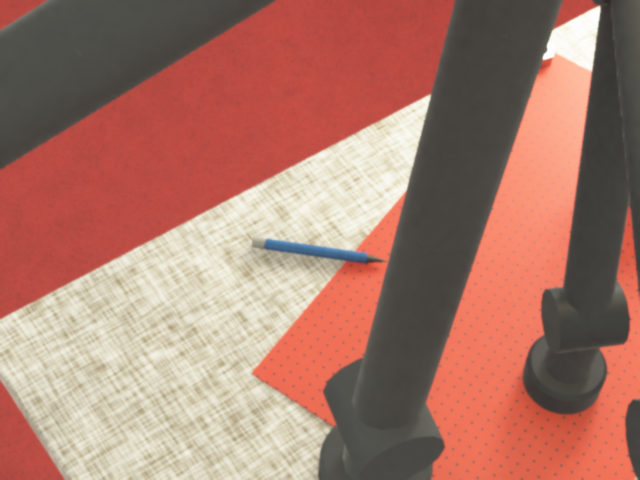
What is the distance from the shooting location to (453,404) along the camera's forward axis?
4.531ft

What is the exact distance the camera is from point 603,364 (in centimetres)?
137.3

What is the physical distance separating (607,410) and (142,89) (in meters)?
1.633

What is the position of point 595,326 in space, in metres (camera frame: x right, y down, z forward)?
(0.245, 0.077, 1.275)

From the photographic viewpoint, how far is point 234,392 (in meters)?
1.381

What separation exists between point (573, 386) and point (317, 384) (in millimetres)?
244

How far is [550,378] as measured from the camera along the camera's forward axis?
53.60 inches

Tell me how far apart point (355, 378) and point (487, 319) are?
0.259m

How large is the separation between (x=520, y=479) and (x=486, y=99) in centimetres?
57.1

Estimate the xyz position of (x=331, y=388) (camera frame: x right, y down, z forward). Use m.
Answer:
(0.010, 0.128, 1.235)

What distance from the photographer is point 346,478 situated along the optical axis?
1.294 meters

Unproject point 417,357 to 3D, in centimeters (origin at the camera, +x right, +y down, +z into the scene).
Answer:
(7.5, 9.0, 110.2)

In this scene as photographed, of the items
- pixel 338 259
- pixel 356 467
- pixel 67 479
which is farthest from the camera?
pixel 338 259

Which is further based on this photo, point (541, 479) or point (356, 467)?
point (541, 479)

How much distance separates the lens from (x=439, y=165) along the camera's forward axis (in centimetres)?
92.5

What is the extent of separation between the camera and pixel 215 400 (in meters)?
1.375

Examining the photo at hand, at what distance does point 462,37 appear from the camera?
0.841m

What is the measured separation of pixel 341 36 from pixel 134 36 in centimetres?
224.2

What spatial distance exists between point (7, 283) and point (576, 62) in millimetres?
1274

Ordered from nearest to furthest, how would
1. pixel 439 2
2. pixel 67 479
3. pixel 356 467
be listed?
pixel 356 467, pixel 67 479, pixel 439 2

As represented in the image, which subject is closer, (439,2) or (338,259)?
(338,259)

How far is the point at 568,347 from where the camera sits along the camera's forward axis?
4.208ft
